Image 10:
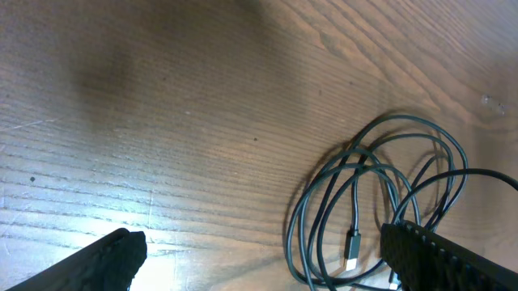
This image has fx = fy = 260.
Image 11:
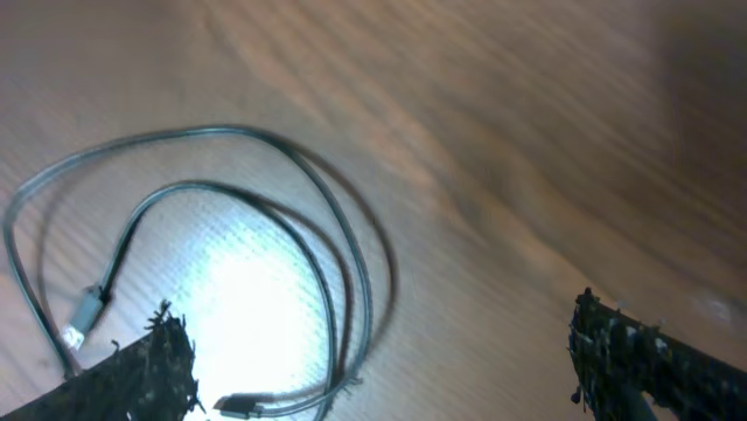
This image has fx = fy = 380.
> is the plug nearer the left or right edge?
left
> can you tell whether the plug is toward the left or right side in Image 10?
right
